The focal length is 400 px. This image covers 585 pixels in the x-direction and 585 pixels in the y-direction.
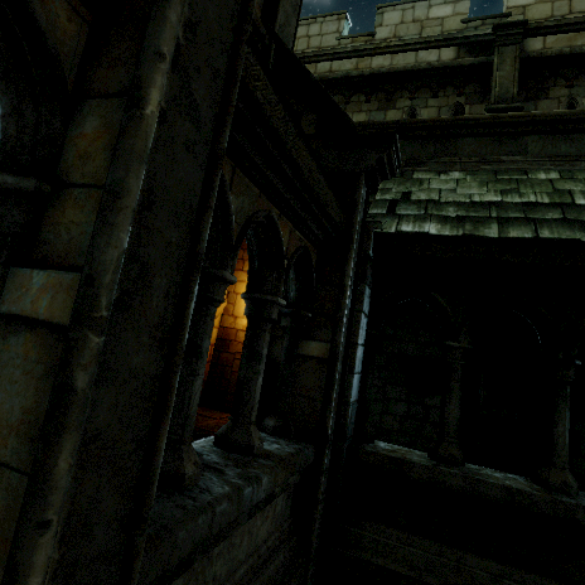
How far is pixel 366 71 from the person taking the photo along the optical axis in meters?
10.1

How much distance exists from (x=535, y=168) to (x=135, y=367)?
5765 mm

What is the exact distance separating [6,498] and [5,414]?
0.23m

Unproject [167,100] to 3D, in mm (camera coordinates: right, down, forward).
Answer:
(-422, -646, 1294)

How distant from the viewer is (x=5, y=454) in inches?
44.7

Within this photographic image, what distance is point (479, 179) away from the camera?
5.32 m

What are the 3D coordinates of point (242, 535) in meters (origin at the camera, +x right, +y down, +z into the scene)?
(-0.36, 1.72, 2.96)

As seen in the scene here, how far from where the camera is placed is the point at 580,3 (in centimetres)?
876

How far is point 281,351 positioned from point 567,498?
289cm

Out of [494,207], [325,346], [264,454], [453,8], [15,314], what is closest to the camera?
[15,314]

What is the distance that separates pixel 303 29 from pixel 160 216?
11967 mm

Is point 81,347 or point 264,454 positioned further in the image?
point 264,454

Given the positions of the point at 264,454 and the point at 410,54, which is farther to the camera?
the point at 410,54

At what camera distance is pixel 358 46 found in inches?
398

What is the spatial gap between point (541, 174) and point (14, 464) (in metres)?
6.00

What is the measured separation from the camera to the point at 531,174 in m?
5.24

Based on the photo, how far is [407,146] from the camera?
6319 millimetres

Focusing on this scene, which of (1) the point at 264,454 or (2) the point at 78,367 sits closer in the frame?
(2) the point at 78,367

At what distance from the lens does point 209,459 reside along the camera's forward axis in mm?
2921

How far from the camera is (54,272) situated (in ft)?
3.95

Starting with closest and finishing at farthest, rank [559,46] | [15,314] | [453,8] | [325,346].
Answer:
[15,314]
[325,346]
[559,46]
[453,8]

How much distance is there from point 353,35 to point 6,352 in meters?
11.7

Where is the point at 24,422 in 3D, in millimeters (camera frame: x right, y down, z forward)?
(-767, 371, 1133)
